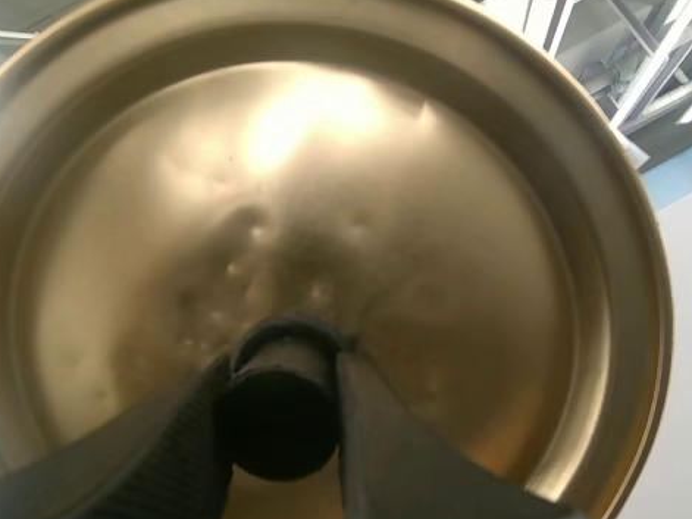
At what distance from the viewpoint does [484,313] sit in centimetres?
14.3

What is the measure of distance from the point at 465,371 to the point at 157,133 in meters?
0.096

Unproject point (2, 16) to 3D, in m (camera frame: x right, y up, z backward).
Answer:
(-1.303, 0.920, -2.133)

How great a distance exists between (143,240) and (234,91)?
0.043 metres

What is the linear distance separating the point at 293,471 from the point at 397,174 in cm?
7.1

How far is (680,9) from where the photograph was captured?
3.410 metres

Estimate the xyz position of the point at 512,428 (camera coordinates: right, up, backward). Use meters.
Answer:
(0.042, -0.043, -0.146)

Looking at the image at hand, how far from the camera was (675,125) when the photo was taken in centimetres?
502.4

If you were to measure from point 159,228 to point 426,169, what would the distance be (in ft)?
0.219

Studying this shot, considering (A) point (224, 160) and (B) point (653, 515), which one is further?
(B) point (653, 515)

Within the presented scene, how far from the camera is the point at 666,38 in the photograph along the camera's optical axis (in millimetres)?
3546

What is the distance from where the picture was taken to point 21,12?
2.147m

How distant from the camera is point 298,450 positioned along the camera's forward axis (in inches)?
4.34

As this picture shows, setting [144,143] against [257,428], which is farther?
[144,143]

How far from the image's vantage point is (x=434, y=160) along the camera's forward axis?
0.139 m

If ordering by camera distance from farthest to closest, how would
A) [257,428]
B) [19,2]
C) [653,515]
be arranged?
[19,2], [653,515], [257,428]

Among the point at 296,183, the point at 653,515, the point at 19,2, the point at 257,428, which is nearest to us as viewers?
the point at 257,428

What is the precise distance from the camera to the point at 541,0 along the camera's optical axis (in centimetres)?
213.5

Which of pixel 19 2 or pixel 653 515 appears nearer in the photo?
pixel 653 515

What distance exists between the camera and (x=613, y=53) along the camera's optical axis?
402.6 cm

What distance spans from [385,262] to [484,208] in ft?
0.090

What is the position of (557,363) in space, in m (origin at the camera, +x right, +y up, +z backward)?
(0.053, -0.026, -0.144)

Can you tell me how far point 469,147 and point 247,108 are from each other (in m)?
0.055
